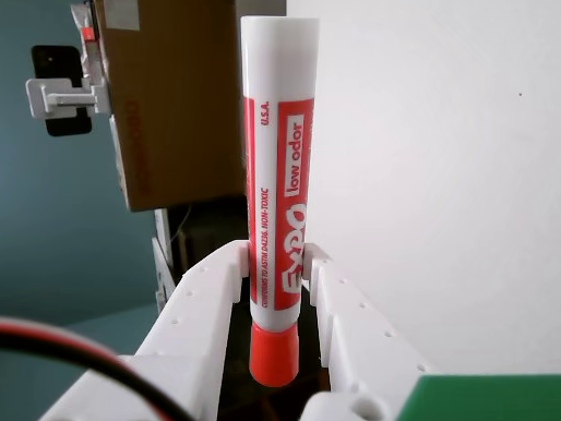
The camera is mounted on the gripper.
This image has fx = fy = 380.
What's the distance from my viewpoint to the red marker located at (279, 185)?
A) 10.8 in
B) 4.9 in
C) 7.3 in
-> B
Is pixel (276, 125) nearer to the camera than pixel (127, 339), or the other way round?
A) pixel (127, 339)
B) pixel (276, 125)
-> B
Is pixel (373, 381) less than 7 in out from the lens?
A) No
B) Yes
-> B
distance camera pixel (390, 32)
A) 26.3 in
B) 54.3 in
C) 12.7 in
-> C
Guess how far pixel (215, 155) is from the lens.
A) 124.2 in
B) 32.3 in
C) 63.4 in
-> B
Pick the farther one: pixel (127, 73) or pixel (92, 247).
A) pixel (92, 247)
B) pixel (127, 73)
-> A
